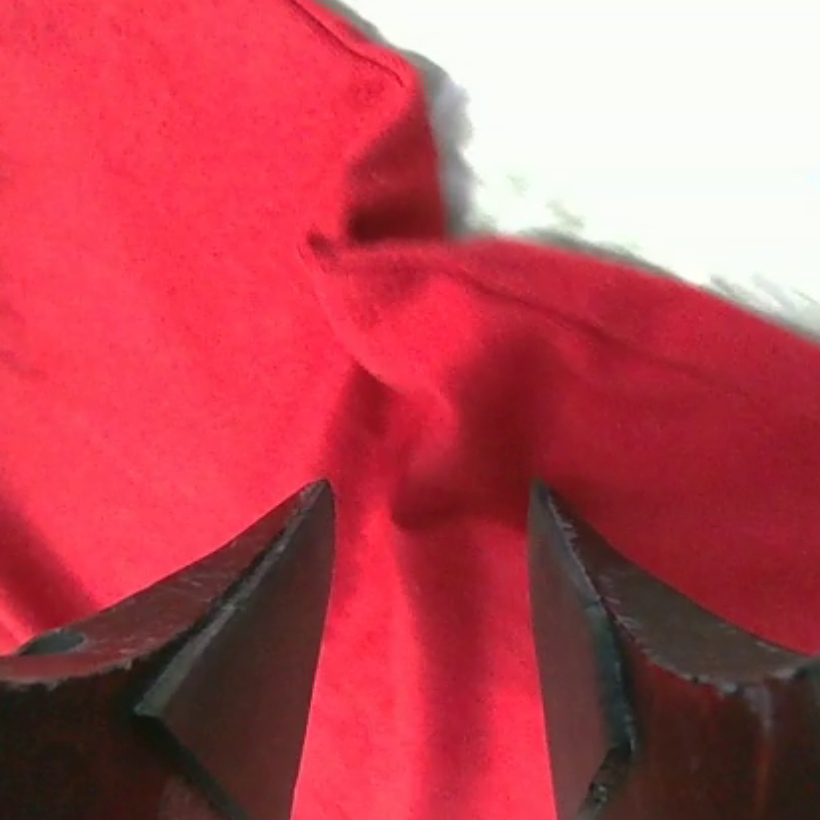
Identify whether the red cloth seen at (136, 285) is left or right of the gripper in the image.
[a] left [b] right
[a] left
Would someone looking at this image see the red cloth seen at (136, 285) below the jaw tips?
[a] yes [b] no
[b] no
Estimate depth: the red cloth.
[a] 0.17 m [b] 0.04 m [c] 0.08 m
[a] 0.17 m
